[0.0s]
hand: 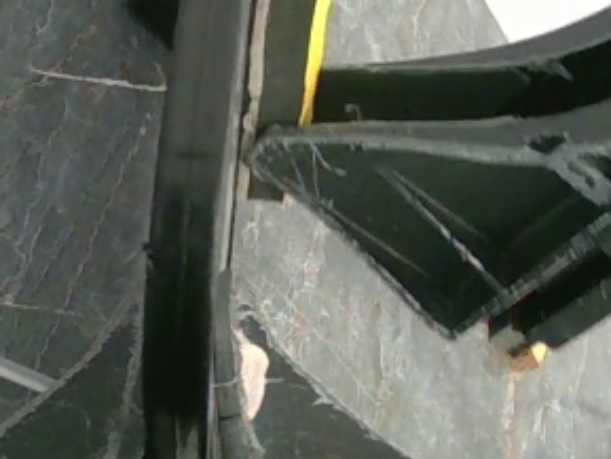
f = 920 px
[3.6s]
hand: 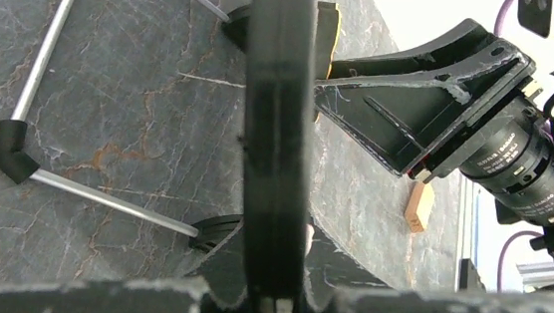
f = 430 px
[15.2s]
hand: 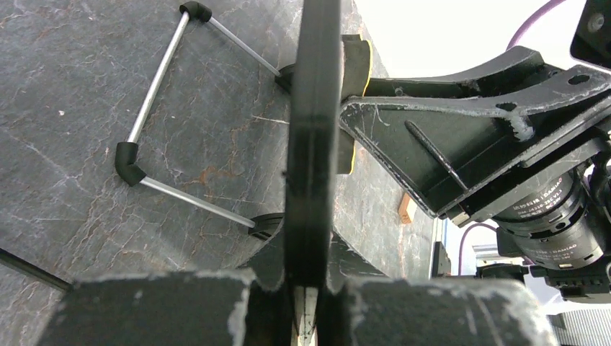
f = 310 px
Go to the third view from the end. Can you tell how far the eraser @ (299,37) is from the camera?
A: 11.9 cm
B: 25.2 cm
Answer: B
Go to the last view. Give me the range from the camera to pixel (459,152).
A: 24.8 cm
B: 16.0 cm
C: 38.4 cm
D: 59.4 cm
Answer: B
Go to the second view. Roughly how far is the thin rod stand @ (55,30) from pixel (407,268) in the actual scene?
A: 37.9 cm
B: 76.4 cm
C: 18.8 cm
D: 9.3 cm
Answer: A
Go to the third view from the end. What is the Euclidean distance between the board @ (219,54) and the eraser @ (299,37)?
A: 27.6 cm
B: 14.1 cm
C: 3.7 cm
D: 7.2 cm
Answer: B
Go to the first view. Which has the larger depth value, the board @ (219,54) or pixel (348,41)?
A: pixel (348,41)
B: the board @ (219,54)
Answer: A
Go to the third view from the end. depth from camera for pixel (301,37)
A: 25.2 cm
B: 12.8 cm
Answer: A
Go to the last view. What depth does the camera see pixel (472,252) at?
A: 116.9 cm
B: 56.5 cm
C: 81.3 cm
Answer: C
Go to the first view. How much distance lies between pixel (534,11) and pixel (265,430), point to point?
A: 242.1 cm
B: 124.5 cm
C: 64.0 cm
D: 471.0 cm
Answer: C
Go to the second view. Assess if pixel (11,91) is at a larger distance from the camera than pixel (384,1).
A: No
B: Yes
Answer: A
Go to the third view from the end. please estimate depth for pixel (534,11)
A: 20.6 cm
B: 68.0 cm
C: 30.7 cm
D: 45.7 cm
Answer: B
